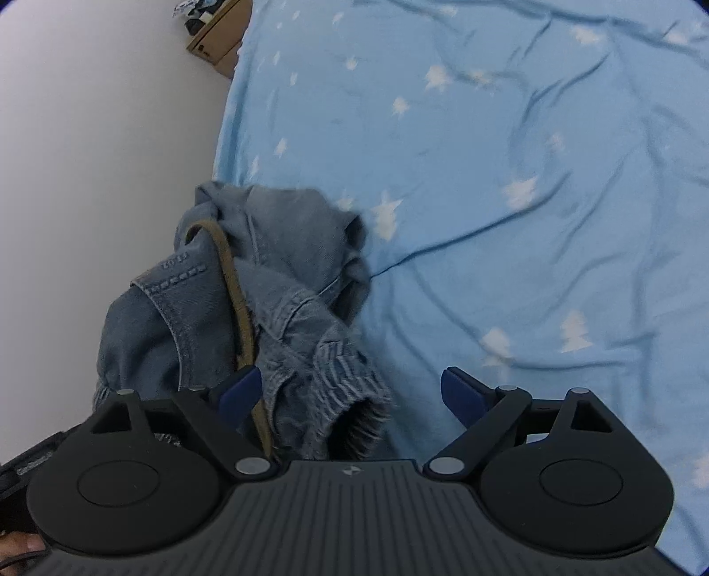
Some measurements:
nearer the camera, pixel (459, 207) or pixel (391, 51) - pixel (459, 207)
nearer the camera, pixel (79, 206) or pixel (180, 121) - pixel (79, 206)
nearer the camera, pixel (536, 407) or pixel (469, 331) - pixel (536, 407)
